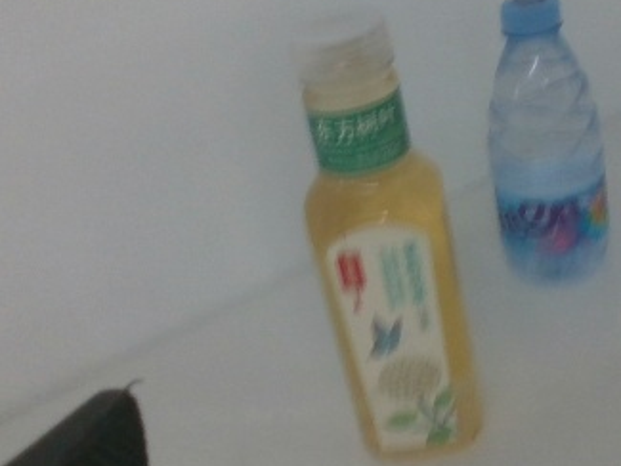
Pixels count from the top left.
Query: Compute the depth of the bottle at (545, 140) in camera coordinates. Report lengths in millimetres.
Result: Seen from the camera, the bottle at (545, 140) lies at a depth of 470 mm.
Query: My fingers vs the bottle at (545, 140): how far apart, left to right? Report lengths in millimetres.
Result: Compared with the fingertips, the bottle at (545, 140) sits off to the side by 86 mm to the right.
